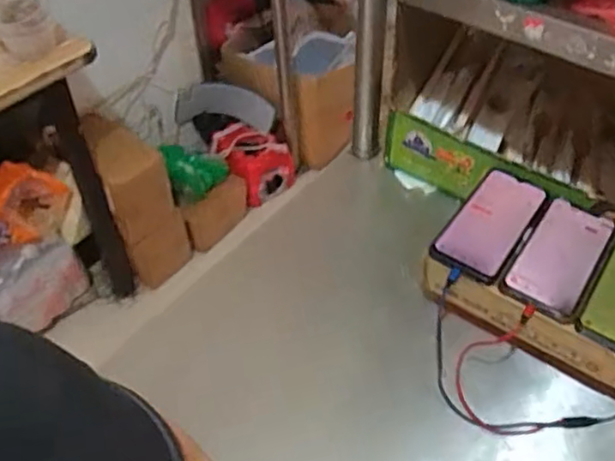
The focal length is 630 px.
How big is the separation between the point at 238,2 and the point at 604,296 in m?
1.309

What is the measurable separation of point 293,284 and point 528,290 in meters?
0.353

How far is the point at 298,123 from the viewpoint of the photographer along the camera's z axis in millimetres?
1671

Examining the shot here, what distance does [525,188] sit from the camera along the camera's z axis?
0.705 m

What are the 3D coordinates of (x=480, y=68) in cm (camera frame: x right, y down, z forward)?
(24.0, -22.4, 85.3)

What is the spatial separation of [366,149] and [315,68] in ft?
2.944

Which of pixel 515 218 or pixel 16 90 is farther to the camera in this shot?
pixel 16 90

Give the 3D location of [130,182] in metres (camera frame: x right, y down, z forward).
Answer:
(-0.390, -0.108, 1.406)

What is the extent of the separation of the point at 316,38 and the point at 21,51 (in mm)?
832

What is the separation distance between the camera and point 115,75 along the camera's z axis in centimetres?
145.5

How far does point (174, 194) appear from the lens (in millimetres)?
1543

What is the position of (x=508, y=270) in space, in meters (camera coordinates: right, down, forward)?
(0.205, 0.039, 0.641)

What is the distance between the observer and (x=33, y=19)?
1.046 meters

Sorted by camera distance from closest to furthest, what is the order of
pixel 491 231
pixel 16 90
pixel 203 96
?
pixel 491 231, pixel 16 90, pixel 203 96

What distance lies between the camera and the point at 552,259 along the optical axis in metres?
0.647

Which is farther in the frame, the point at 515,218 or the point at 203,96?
the point at 203,96

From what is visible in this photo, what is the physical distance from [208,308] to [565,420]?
1.584 ft

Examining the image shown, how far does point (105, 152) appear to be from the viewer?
137.2 centimetres

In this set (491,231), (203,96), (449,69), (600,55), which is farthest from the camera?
(203,96)

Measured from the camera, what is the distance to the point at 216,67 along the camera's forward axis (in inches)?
70.34

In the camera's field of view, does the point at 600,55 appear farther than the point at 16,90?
No

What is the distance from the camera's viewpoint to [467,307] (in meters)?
0.664

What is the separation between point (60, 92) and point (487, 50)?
90.0cm
